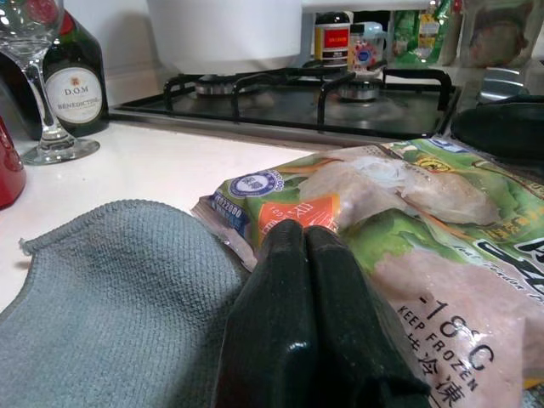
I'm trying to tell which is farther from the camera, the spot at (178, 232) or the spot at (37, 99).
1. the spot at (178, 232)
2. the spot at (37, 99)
2
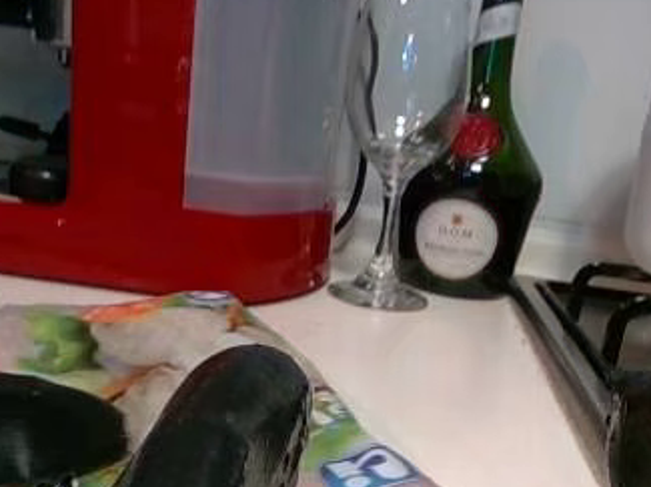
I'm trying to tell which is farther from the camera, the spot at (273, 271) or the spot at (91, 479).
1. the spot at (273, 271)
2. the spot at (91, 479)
1
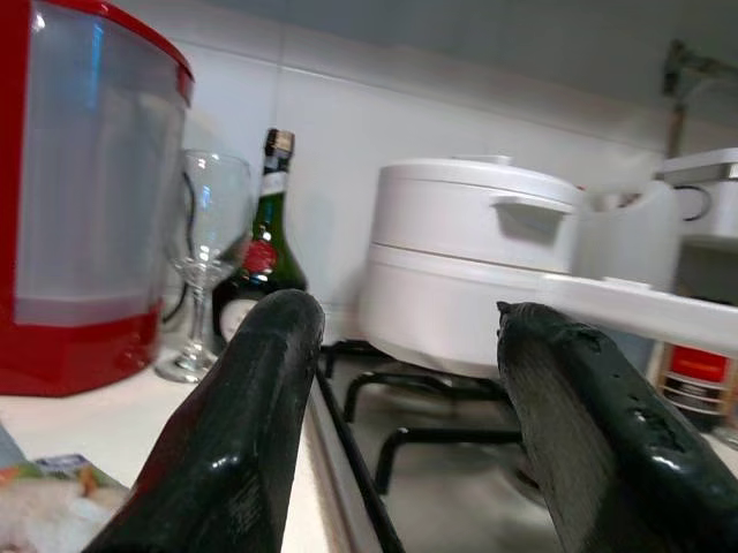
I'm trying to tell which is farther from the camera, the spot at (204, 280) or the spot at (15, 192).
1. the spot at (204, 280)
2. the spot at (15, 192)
1
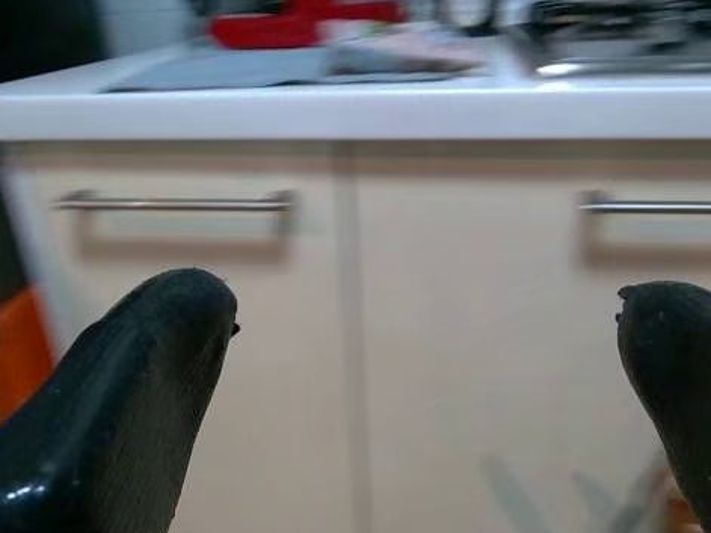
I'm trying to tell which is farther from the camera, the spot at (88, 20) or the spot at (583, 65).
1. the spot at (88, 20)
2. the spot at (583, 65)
1
